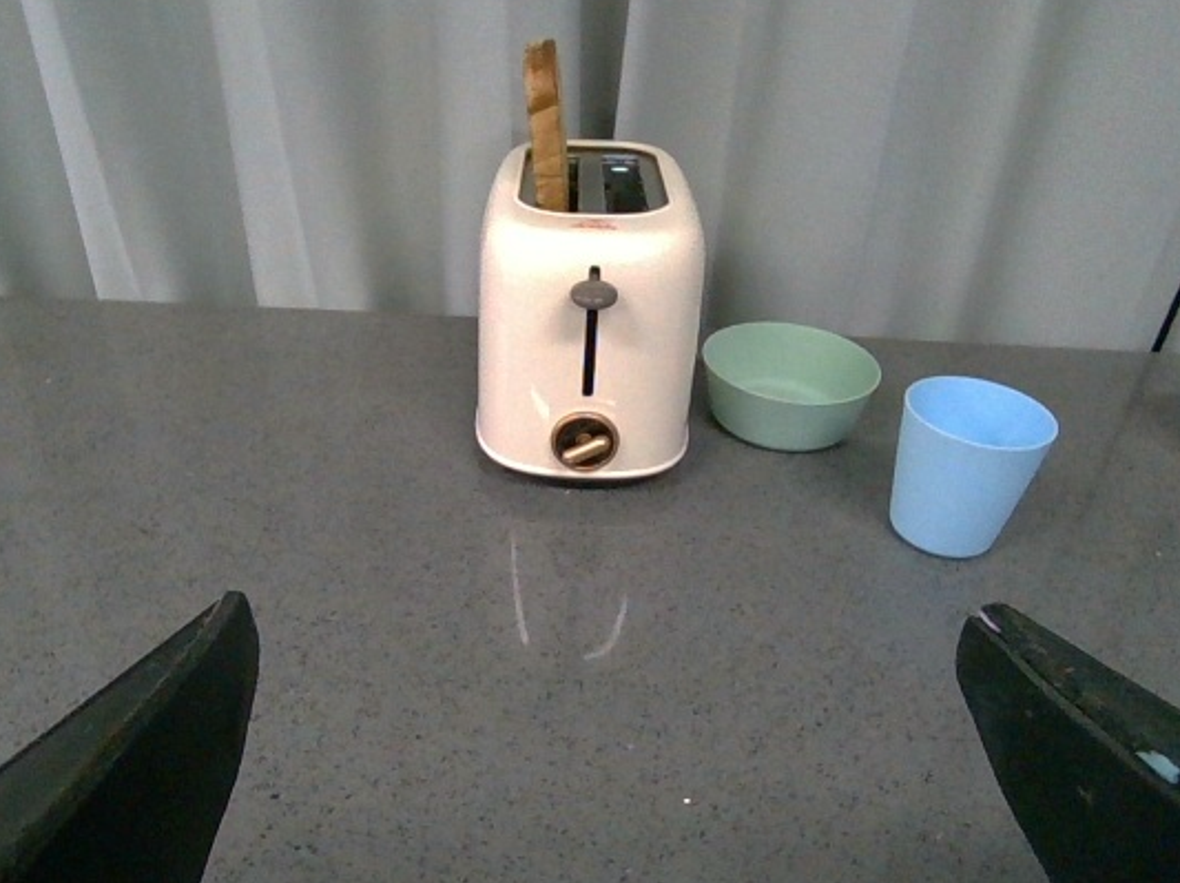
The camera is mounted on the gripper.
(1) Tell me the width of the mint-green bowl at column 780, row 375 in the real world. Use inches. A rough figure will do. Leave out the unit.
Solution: 5
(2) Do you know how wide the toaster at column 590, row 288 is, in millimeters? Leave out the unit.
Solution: 122
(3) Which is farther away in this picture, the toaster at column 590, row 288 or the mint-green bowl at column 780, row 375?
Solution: mint-green bowl
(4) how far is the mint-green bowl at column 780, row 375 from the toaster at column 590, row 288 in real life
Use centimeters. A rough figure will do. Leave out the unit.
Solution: 26
